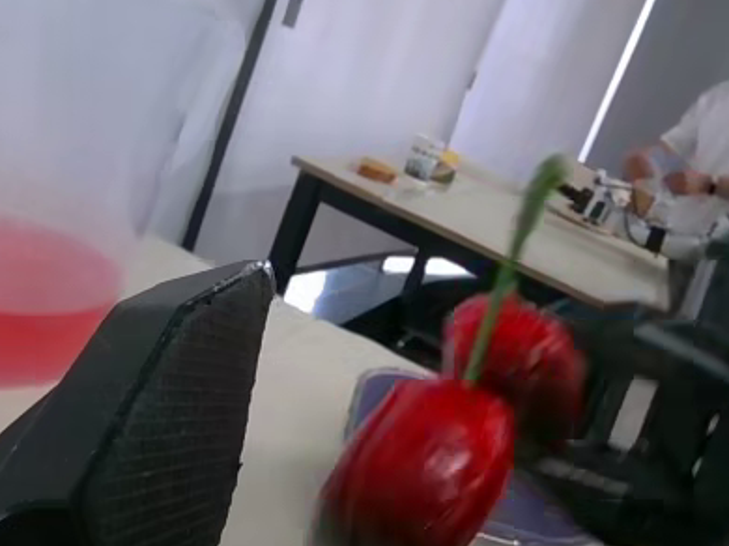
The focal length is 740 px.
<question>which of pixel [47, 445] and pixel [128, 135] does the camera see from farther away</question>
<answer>Pixel [128, 135]</answer>
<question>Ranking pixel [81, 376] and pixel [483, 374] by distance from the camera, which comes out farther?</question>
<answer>Pixel [483, 374]</answer>
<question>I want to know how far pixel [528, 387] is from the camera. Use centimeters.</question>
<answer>~11.2cm</answer>
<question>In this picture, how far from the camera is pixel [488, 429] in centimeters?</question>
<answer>~9.9cm</answer>
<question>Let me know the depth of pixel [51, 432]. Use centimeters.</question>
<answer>~6.5cm</answer>
